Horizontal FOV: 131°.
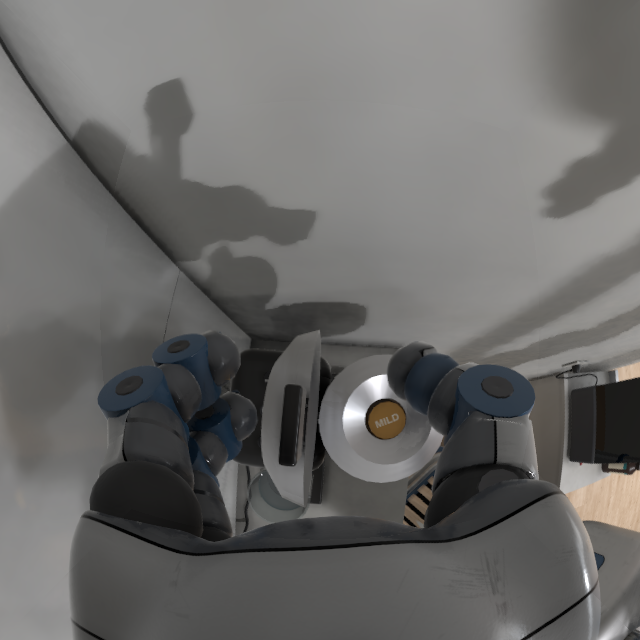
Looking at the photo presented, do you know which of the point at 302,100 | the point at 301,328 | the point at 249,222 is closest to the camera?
the point at 302,100

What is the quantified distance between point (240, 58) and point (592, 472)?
1.603 meters

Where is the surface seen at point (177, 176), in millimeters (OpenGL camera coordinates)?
(-96, 97, -154)

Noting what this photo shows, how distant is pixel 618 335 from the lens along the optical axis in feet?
1.240

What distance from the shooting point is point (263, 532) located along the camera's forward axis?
0.032 metres

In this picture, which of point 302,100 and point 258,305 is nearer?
point 302,100

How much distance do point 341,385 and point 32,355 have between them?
0.248 meters

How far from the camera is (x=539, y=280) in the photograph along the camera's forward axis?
239mm

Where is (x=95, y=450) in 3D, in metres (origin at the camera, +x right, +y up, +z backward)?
(-0.170, -0.099, -0.147)

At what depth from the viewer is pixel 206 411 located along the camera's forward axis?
102 mm

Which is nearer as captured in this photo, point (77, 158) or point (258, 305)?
point (77, 158)

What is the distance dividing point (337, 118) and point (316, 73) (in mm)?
28

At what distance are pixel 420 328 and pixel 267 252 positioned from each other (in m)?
0.294

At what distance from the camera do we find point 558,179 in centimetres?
11.6

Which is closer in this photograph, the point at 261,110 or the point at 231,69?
the point at 231,69

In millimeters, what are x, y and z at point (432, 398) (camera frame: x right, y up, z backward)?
(37, -26, -84)

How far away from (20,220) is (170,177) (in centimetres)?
10.5

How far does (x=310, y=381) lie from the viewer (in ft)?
0.455

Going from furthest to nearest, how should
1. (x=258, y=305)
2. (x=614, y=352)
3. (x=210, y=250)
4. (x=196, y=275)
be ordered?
(x=614, y=352) > (x=258, y=305) > (x=196, y=275) > (x=210, y=250)

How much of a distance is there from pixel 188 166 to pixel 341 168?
0.320 feet

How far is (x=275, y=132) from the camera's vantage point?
0.411 ft

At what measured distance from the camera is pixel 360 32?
69 millimetres

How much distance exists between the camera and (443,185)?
15.0 cm
